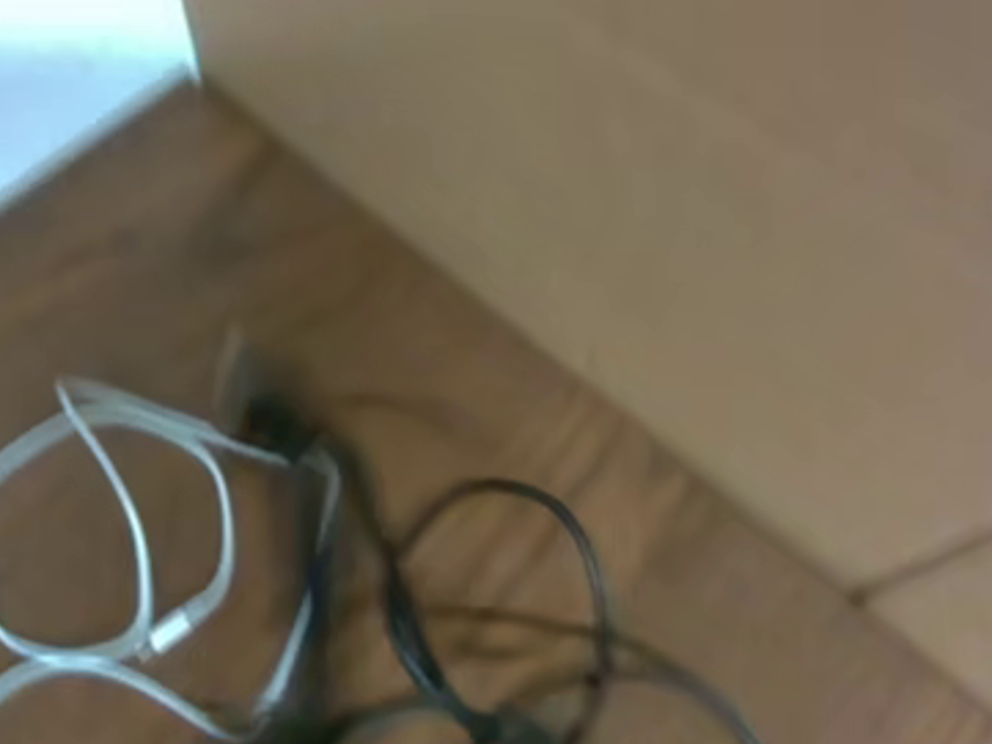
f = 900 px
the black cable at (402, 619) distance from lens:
14.3 in.
